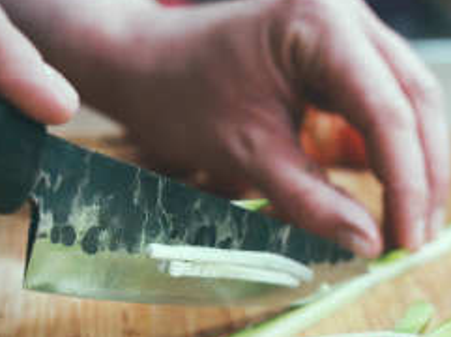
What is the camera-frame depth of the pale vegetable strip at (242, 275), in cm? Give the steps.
Opposite edges: (165, 267), (302, 279)
Physical size across the view ≈ 4.7 cm
Size in the image = √((302 − 165)² + (279 − 267)²) = 138 px
Focal length ≈ 1180 px
Distance from the camera = focal length × physical size ÷ size in the image = 1180 × 4.7 ÷ 138 = 40.2 cm
